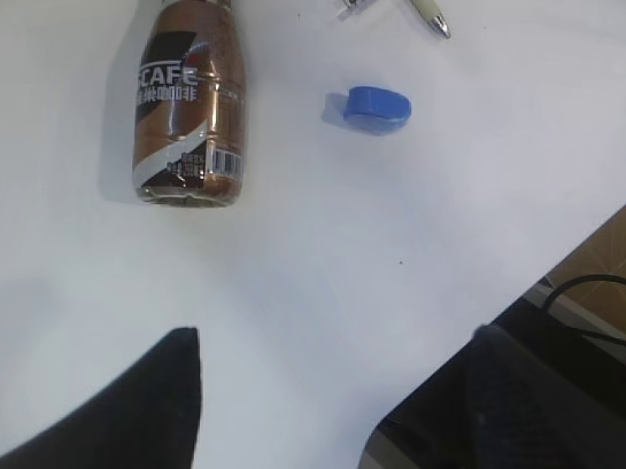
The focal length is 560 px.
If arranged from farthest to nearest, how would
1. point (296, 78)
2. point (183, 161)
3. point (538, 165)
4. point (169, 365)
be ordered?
1. point (538, 165)
2. point (296, 78)
3. point (183, 161)
4. point (169, 365)

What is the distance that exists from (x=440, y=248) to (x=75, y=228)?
22.7 centimetres

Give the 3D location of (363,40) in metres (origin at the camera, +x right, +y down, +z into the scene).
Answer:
(0.033, -0.128, 0.369)

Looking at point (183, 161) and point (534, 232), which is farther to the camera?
point (534, 232)

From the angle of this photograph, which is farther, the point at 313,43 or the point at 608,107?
the point at 608,107

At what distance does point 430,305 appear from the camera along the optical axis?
0.371 metres

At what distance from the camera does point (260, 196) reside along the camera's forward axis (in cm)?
35.4

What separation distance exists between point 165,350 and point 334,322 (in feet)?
0.850

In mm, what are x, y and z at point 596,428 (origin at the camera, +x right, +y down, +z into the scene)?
(40, 27, 80)

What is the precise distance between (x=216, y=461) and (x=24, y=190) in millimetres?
194

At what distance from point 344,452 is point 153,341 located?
13.6 centimetres

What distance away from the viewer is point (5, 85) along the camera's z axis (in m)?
0.330

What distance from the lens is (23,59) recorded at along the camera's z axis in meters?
0.332

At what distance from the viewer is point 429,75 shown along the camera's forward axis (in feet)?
1.234

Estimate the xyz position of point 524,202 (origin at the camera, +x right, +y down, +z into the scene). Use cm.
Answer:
(14.5, -2.2, 38.6)

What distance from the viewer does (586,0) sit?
39.9cm

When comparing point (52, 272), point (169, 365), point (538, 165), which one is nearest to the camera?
point (169, 365)

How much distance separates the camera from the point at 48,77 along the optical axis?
1.097ft

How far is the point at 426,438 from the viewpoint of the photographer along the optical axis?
695 millimetres

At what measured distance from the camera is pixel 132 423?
84mm

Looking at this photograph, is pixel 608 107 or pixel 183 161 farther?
pixel 608 107

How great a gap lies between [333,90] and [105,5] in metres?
0.147

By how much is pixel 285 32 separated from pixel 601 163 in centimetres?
23.8
